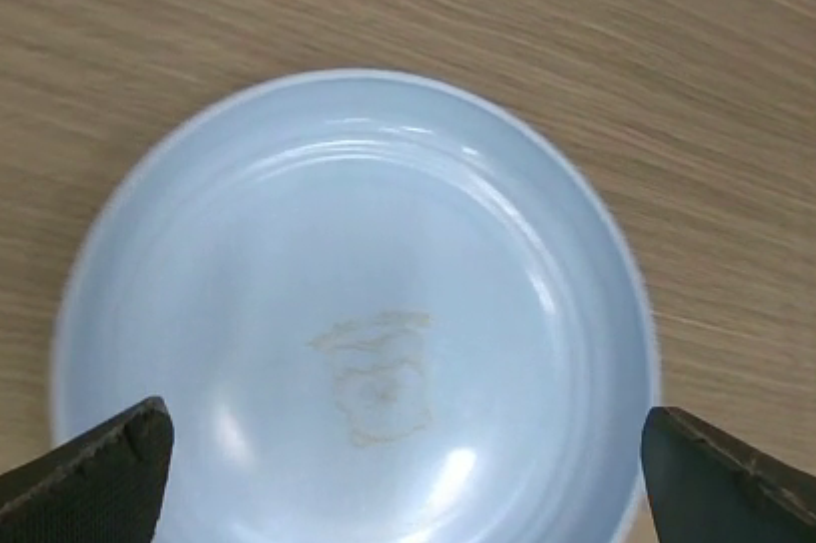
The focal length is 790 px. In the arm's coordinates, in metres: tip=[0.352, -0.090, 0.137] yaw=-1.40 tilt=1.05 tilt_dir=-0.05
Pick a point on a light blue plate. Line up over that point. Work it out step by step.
Light blue plate: pixel (377, 299)
Spot straight below the gripper: (282, 423)
Offset right in the image ≈ 0.031 m
Offset up in the image ≈ 0.043 m
Image right, in the arm's axes = (cos(yaw), sin(yaw)) = (cos(-1.40), sin(-1.40)) = (0.170, -0.985)
Image up, in the arm's axes = (-sin(yaw), cos(yaw)) = (0.985, 0.170)
Move = offset right * image right + offset up * image up = 0.031 * (0.170, -0.985) + 0.043 * (0.985, 0.170) = (0.048, -0.023) m
Goal = tip + move = (0.352, -0.090) + (0.048, -0.023) = (0.400, -0.113) m
Length of the move = sqrt(0.048^2 + (-0.023)^2) = 0.053 m
Lined up to begin with (within 0.02 m)? 0.053 >= 0.02, so no
